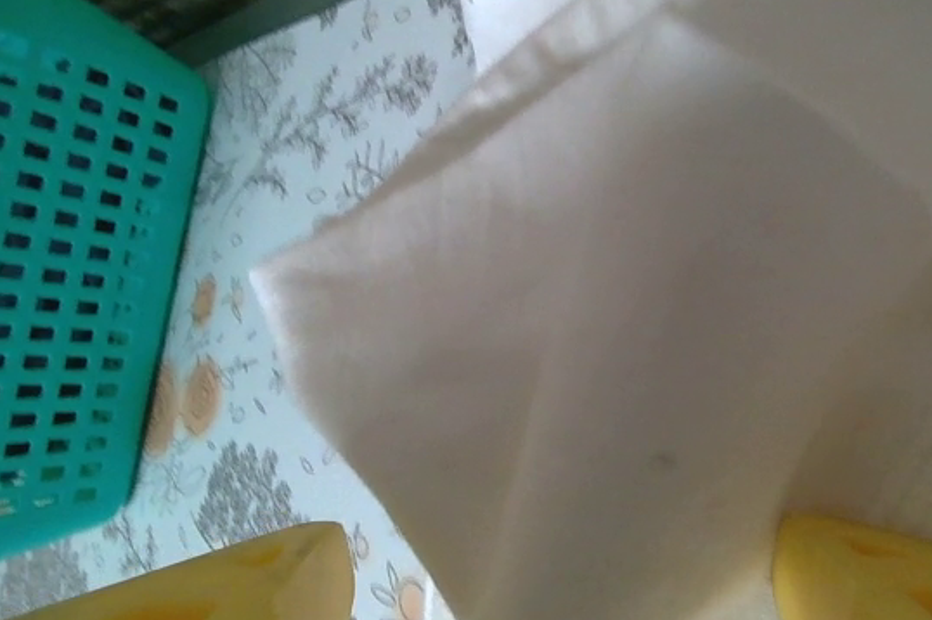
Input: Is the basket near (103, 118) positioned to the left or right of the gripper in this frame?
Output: left
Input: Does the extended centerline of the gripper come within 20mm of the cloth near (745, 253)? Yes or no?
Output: no
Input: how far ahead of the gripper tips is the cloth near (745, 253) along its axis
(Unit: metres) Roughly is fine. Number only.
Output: 0.03
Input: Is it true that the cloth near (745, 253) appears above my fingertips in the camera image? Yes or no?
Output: yes
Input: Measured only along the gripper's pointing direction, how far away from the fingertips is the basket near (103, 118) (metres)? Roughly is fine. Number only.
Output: 0.18
